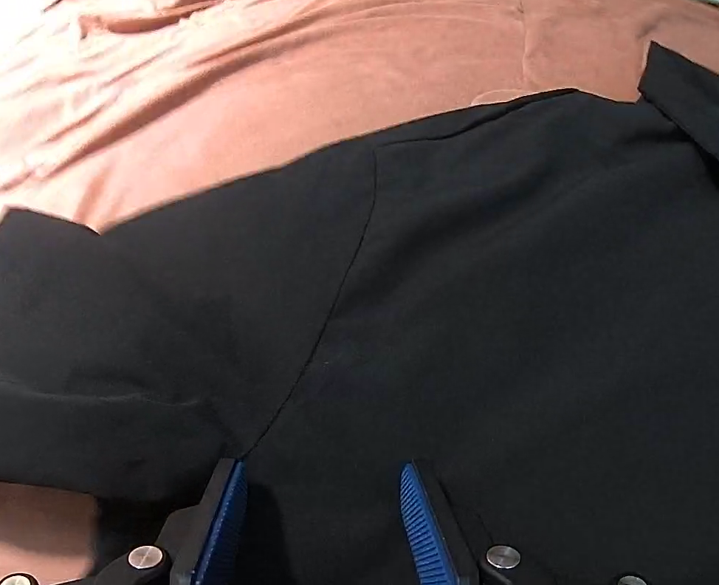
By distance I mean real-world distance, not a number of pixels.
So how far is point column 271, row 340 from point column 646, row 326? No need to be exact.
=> It's about 16 cm.
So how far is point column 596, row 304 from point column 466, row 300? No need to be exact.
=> It's about 6 cm.
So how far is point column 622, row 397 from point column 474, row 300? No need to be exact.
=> It's about 7 cm.
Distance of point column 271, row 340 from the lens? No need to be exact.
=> It's roughly 18 cm from the lens.
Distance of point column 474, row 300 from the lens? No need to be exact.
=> Its depth is about 18 cm.
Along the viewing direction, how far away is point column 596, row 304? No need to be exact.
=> Roughly 18 cm from the viewpoint.
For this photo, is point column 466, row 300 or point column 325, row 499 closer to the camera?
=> Point column 325, row 499 is closest.
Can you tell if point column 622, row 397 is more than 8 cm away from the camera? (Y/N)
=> Y
